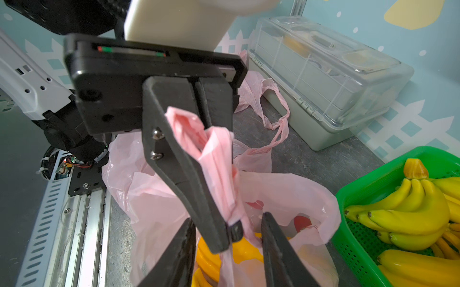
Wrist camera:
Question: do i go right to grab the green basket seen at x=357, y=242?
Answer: Yes.

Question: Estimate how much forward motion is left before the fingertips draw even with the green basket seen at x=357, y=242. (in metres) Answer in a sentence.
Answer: The forward distance from the fingertips along the gripper's pointing direction to the green basket seen at x=357, y=242 is 0.092m.

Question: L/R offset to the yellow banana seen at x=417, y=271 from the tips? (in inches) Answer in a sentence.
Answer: The lateral offset of the yellow banana seen at x=417, y=271 from the gripper fingertips is 10.8in right.

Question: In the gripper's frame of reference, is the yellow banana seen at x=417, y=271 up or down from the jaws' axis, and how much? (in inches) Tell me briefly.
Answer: Move 6.9in down.

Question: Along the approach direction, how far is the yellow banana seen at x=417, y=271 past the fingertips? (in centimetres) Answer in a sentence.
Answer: Along where the gripper points, the separation between its tips and the yellow banana seen at x=417, y=271 is 6.8cm.

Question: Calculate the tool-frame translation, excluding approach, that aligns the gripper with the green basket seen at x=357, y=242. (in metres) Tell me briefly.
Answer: It's 0.197m right and 0.153m down.

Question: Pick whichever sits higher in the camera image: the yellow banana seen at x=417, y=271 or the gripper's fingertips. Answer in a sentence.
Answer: In the camera image, the gripper's fingertips appear higher than the yellow banana seen at x=417, y=271.

